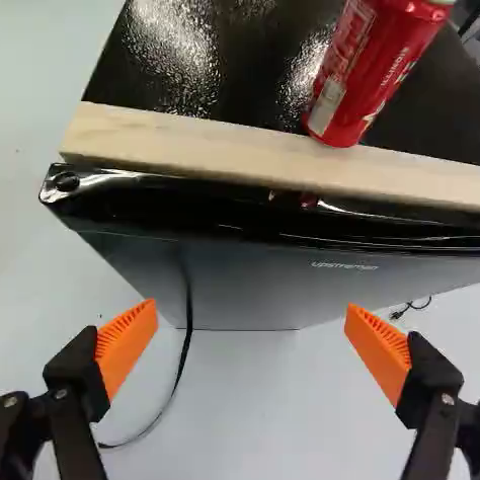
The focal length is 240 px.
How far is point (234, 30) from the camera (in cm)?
26.4
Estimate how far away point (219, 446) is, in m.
0.771
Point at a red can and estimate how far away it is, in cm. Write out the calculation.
Position in the image: (370, 66)
Edges: (334, 33), (401, 81)
Size in pixels = √((401 − 334)² + (81 − 33)²) = 82 px
Real size ≈ 5.3 cm
Distance from the camera = focal length × real size / size in pixels = 240 × 5.3 / 82 = 15.5 cm
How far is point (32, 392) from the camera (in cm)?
71.5
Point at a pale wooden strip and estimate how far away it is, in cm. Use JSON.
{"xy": [273, 160], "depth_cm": 19.4}
